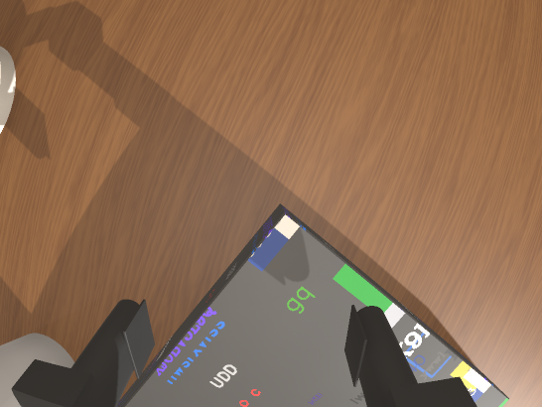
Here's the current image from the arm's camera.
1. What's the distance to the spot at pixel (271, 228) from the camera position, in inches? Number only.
5.5
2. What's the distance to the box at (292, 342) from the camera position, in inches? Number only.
5.6
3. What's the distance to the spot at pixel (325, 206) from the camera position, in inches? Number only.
7.3
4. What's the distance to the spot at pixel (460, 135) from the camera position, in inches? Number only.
7.2
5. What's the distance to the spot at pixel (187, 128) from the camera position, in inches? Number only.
7.1
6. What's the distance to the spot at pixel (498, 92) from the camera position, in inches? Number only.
7.2
